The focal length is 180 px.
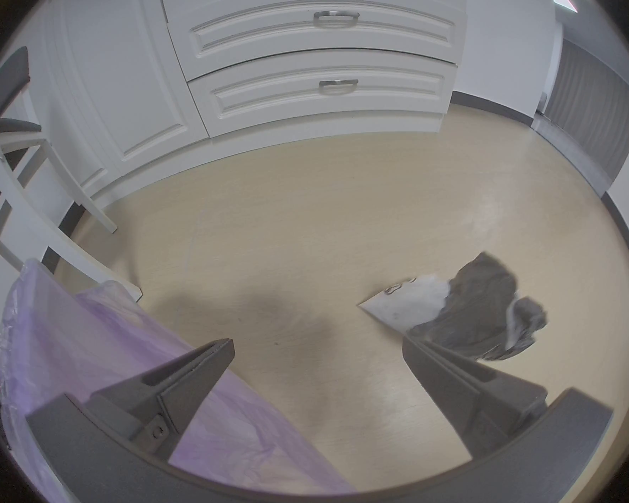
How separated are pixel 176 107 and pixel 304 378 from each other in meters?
0.696

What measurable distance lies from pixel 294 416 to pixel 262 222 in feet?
1.063

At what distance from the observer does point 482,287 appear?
95 millimetres

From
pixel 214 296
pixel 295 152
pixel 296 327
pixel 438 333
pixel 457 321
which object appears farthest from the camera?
pixel 295 152

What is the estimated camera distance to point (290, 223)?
347 mm

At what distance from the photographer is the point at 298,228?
0.338m

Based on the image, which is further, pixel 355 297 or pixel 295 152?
pixel 295 152

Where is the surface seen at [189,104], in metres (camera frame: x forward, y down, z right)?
(0.361, -0.407, -0.350)

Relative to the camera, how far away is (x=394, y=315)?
8.02 inches

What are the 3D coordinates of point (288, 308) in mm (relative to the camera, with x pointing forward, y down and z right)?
(259, 82, -38)

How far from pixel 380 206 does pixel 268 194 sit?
0.244m

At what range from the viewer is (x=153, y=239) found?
36.9 cm

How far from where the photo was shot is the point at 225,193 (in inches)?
16.83

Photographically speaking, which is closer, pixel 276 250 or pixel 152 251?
pixel 276 250

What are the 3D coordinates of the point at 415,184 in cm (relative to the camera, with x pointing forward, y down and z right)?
(38.0, -15.5, 23.5)

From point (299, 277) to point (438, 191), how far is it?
1.195 feet

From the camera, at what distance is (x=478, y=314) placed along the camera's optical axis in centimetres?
9.7

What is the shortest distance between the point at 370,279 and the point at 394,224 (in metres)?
0.124

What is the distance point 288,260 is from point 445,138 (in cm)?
70.7

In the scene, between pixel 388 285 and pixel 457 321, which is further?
pixel 388 285

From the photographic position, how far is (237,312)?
26.1 centimetres

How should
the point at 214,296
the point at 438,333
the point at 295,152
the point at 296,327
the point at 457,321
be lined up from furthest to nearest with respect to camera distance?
1. the point at 295,152
2. the point at 214,296
3. the point at 296,327
4. the point at 438,333
5. the point at 457,321

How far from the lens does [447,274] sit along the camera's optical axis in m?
0.259
